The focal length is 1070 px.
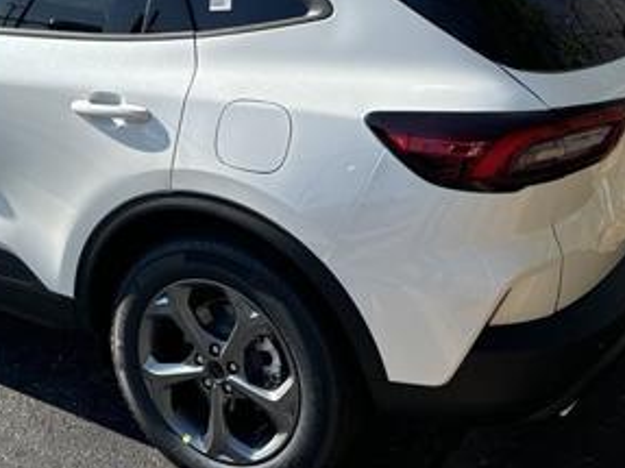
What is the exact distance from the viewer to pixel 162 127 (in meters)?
2.82

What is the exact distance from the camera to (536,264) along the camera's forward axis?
8.71ft

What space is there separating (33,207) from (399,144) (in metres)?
1.20

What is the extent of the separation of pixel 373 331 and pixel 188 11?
0.99 m

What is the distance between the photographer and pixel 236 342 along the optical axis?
9.77 ft

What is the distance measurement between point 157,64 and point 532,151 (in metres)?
1.01

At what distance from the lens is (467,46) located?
2.63 meters

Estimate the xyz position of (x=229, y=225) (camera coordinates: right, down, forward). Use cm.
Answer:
(-22, -2, 283)

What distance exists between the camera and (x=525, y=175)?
258 centimetres

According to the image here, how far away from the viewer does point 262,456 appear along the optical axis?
305 cm

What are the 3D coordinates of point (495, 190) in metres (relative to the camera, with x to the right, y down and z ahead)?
(0.42, -0.11, 2.55)

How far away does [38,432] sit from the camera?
11.1 ft

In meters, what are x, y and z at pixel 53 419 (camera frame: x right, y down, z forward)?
(-0.83, 0.59, 3.45)

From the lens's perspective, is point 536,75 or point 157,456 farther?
point 157,456

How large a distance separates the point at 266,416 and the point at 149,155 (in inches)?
32.4

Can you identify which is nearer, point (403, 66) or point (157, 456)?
point (403, 66)

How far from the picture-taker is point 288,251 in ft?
8.91

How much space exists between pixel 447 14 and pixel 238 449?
1356 mm

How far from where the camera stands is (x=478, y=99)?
2.55 metres

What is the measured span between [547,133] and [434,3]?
1.40ft
